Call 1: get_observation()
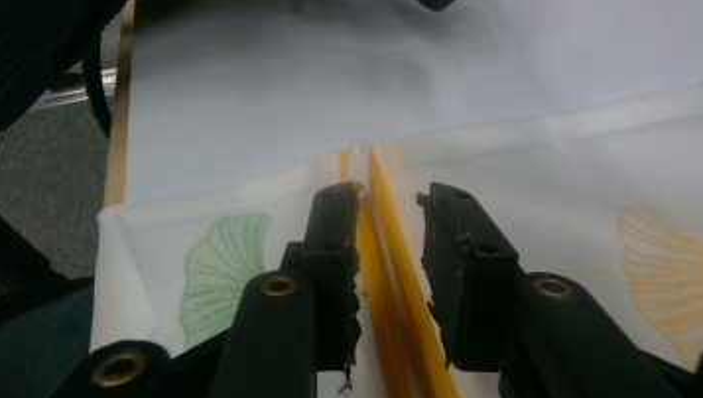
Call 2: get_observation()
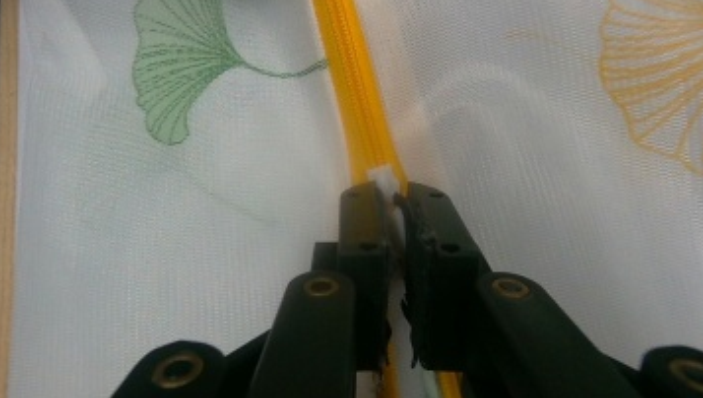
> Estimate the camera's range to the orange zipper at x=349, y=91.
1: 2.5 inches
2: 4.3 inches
2
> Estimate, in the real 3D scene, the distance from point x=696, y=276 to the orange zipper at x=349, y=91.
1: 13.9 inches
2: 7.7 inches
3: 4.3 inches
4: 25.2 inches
3
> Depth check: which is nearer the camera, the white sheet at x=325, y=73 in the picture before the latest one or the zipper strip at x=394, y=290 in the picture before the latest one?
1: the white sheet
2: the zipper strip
2
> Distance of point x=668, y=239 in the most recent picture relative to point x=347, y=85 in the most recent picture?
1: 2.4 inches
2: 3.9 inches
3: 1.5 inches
2
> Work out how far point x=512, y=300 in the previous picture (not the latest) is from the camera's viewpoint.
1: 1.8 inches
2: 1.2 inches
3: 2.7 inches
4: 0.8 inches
3
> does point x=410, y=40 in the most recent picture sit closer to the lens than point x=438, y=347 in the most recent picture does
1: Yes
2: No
2
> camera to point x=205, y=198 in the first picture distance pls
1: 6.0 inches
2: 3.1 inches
1
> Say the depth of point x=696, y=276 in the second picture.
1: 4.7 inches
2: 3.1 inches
1
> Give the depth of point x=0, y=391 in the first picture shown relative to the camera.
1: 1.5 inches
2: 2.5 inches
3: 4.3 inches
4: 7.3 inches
4
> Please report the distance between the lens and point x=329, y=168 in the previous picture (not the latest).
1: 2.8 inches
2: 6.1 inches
2
